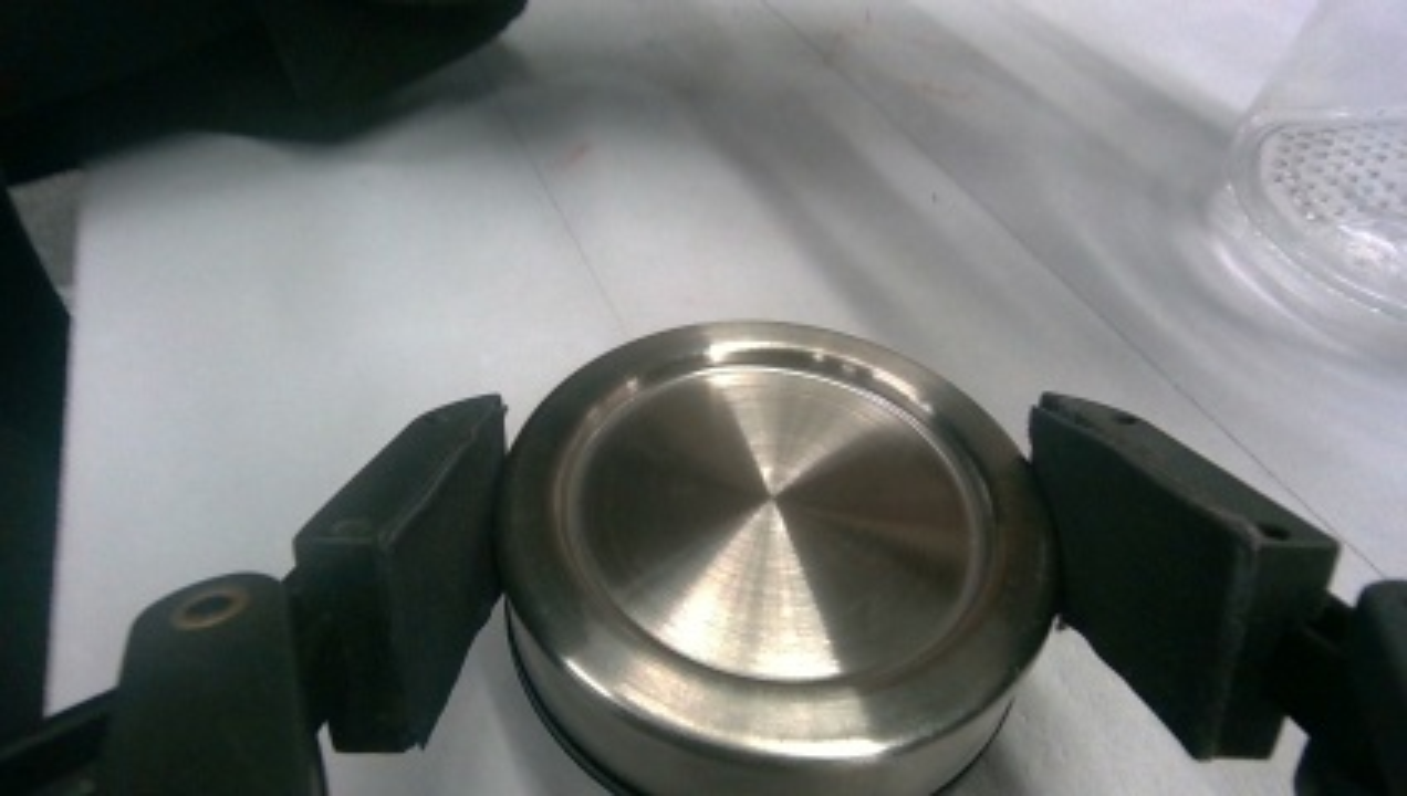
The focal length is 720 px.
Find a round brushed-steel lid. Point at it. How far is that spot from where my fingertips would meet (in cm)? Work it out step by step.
Where the fingertips would meet: pixel (759, 439), depth ≈ 11.2 cm
Round brushed-steel lid: pixel (778, 555), depth ≈ 8.2 cm
Forward = object depth − fingertip depth = 8.2 − 11.2 = -3.0 cm
Right of the fingertips ≈ 0.0 cm
Down from the fingertips ≈ 1.1 cm
Distance = √(forward² + right² + down²) = √((-3.0)² + 0.0² + 1.1²) = 3.2 cm
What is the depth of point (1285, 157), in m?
0.180
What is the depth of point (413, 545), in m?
0.068
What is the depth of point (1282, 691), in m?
0.064
